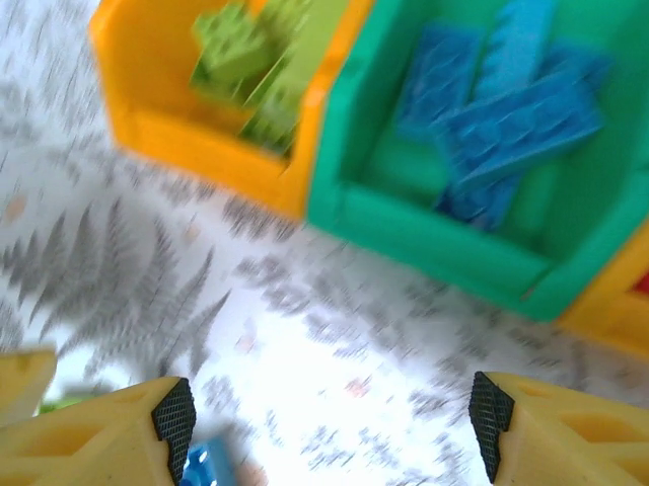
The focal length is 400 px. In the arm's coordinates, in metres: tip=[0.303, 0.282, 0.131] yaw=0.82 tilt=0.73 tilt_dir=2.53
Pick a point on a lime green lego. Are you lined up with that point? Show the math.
Lime green lego: pixel (237, 48)
Going straight down, the gripper lands at: (359, 372)
Offset right in the picture ≈ -0.054 m
Offset up in the picture ≈ 0.165 m
Picture right, in the arm's axes = (cos(yaw), sin(yaw)) = (cos(0.82), sin(0.82)) = (0.682, 0.731)
Picture up, in the arm's axes = (-sin(yaw), cos(yaw)) = (-0.731, 0.682)
Move = offset right × picture right + offset up × picture up = -0.054 × (0.682, 0.731) + 0.165 × (-0.731, 0.682) = (-0.157, 0.073) m
New position = tip + move = (0.303, 0.282) + (-0.157, 0.073) = (0.146, 0.355) m
Distance to move = √((-0.157)² + 0.073²) = 0.173 m
Lined up (within 0.02 m)? 0.173 ≥ 0.02, so no
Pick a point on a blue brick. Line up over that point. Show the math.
Blue brick: pixel (438, 83)
Going straight down, the gripper lands at: (359, 372)
Offset right in the picture ≈ 0.050 m
Offset up in the picture ≈ 0.147 m
Picture right, in the arm's axes = (cos(yaw), sin(yaw)) = (cos(0.82), sin(0.82)) = (0.682, 0.731)
Picture up, in the arm's axes = (-sin(yaw), cos(yaw)) = (-0.731, 0.682)
Move = offset right × picture right + offset up × picture up = 0.050 × (0.682, 0.731) + 0.147 × (-0.731, 0.682) = (-0.073, 0.137) m
New position = tip + move = (0.303, 0.282) + (-0.073, 0.137) = (0.230, 0.419) m
Distance to move = √((-0.073)² + 0.137²) = 0.155 m
Lined up before the move (within 0.02 m)? 0.155 ≥ 0.02, so no
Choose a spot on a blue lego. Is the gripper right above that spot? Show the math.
Blue lego: pixel (512, 60)
Going straight down, the gripper lands at: (359, 372)
Offset right in the picture ≈ 0.085 m
Offset up in the picture ≈ 0.149 m
Picture right, in the arm's axes = (cos(yaw), sin(yaw)) = (cos(0.82), sin(0.82)) = (0.682, 0.731)
Picture up, in the arm's axes = (-sin(yaw), cos(yaw)) = (-0.731, 0.682)
Move = offset right × picture right + offset up × picture up = 0.085 × (0.682, 0.731) + 0.149 × (-0.731, 0.682) = (-0.051, 0.164) m
New position = tip + move = (0.303, 0.282) + (-0.051, 0.164) = (0.252, 0.446) m
Distance to move = √((-0.051)² + 0.164²) = 0.172 m
Lined up (within 0.02 m)? 0.172 ≥ 0.02, so no
